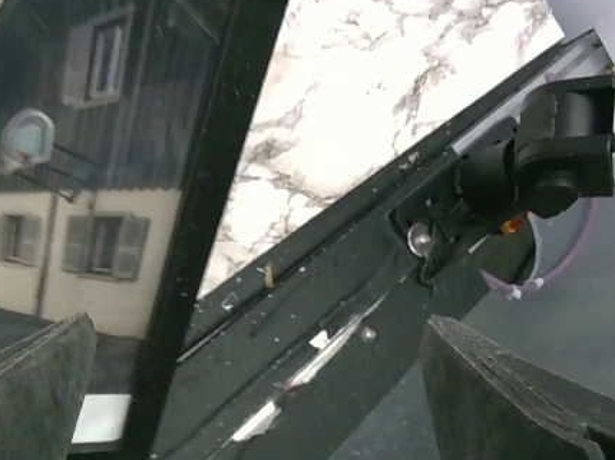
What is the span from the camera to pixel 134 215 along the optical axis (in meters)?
0.247

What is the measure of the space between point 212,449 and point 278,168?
210 millimetres

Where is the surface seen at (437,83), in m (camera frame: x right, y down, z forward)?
(0.123, -0.138, 0.546)

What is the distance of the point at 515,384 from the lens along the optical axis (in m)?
0.096

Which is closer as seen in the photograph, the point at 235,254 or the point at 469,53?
the point at 235,254

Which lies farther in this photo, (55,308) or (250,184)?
(250,184)

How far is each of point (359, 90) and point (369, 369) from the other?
9.26 inches

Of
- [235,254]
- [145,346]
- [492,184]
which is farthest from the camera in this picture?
[492,184]

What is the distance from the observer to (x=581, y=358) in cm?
56.1

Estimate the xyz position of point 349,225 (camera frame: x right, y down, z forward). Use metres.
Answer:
(0.034, -0.003, 0.463)

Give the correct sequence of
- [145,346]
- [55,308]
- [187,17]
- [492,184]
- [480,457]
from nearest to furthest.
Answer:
[480,457], [187,17], [55,308], [145,346], [492,184]

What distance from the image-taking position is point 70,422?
0.127m

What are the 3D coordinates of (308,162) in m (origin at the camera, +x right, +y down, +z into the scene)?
(0.001, -0.053, 0.451)

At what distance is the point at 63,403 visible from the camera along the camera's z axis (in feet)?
0.400

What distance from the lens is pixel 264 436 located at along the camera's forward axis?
38.0 centimetres

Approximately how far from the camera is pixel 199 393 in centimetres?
36.7

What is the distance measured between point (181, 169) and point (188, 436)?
19.9cm

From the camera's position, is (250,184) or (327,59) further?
(327,59)

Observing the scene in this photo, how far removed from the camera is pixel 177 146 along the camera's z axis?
0.238 meters

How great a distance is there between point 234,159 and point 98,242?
7.2cm

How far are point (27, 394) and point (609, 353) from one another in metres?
0.613

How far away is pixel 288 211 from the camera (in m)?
0.432

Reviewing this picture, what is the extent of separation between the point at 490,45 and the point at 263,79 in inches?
17.46
